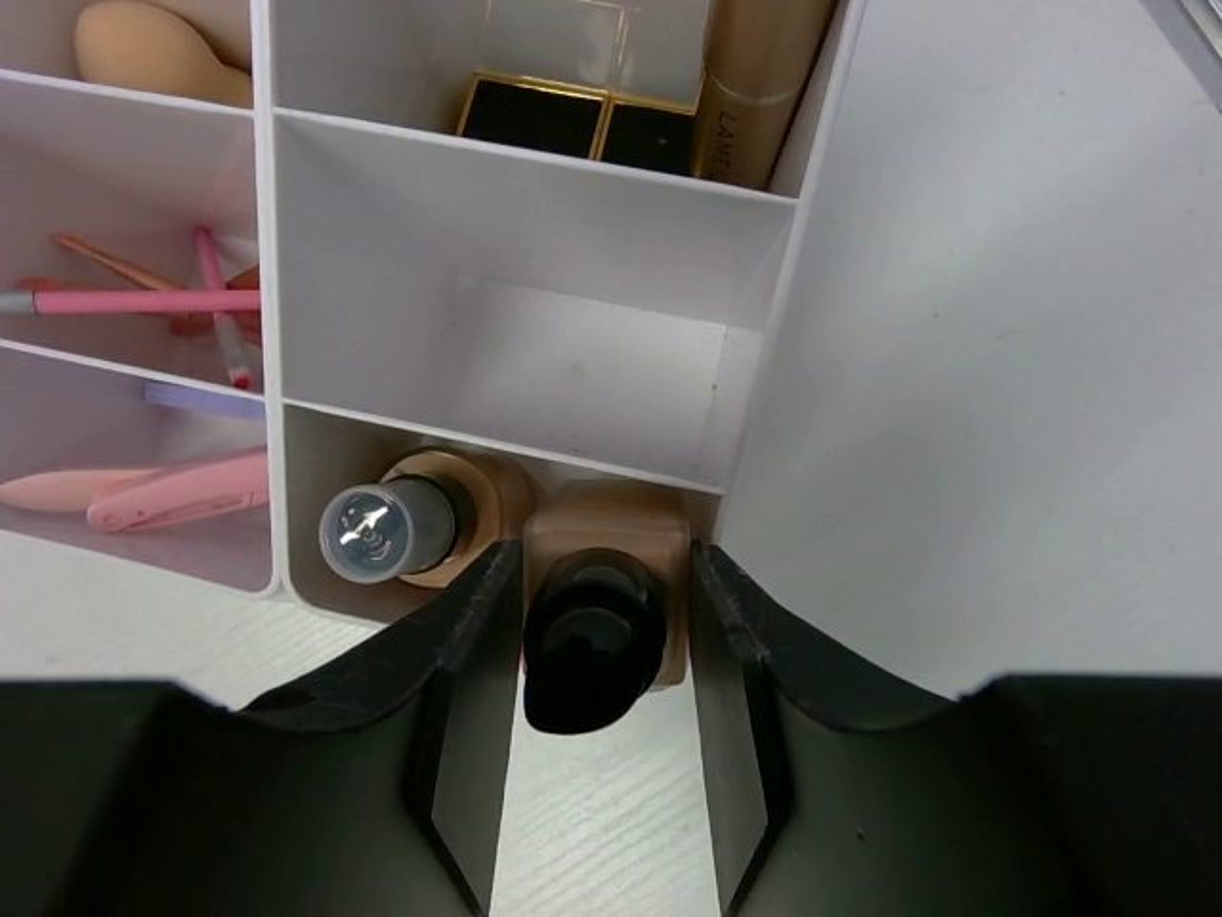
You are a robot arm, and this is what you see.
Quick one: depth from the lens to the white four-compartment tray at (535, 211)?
Estimated at 6.1 in.
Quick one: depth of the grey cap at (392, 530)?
Estimated at 5.6 in.
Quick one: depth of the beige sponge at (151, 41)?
Estimated at 7.4 in.
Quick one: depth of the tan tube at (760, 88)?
Estimated at 5.4 in.
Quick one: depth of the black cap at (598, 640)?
Estimated at 4.5 in.
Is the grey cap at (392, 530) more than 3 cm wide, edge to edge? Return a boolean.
false
